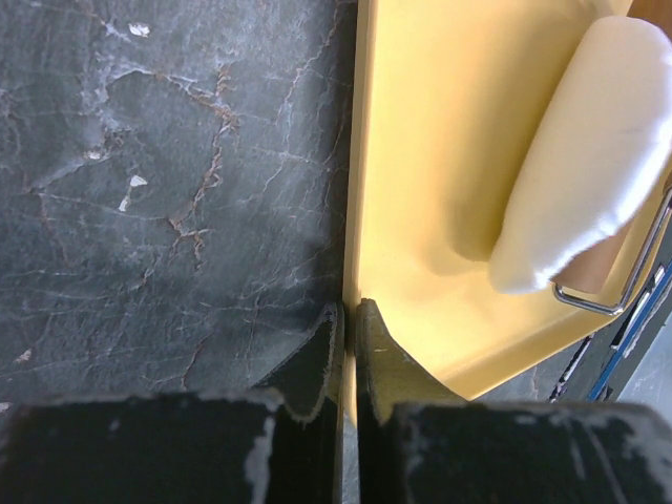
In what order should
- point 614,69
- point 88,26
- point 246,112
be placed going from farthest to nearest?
point 614,69 > point 246,112 > point 88,26

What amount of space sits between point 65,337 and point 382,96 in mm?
102

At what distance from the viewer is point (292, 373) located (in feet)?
0.29

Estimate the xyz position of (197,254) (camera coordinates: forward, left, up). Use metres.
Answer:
(0.118, 0.035, -0.001)

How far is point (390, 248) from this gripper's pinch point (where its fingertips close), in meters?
0.03

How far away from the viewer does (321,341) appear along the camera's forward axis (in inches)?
4.15

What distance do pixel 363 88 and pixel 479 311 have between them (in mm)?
120

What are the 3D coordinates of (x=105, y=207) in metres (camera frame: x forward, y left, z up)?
(0.102, 0.051, 0.010)

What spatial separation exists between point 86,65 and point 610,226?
0.15 metres

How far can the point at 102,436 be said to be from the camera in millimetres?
33

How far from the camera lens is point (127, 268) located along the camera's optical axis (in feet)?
0.36

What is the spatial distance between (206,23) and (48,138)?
0.131 feet

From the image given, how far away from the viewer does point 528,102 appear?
0.17 metres

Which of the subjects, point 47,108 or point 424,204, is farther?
point 424,204

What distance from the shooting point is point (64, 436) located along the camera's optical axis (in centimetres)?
3.3

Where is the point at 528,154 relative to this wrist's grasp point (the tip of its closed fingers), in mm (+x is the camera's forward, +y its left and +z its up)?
(18, -68, 55)

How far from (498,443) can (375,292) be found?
0.13 m

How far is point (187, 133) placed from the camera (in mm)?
105

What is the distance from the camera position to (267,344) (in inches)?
5.62

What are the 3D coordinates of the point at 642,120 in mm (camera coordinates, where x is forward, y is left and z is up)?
(133, -93, 40)

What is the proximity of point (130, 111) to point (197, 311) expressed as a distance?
0.05 meters

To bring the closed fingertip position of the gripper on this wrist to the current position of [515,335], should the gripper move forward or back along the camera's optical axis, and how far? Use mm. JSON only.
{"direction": "forward", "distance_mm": 78}

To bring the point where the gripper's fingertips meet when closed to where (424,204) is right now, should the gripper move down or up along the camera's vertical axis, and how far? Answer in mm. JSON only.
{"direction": "up", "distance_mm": 35}

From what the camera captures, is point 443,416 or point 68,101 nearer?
point 443,416

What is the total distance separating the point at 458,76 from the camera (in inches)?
5.58

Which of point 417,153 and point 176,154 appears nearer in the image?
point 176,154

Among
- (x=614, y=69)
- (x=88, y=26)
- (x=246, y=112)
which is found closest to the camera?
(x=88, y=26)
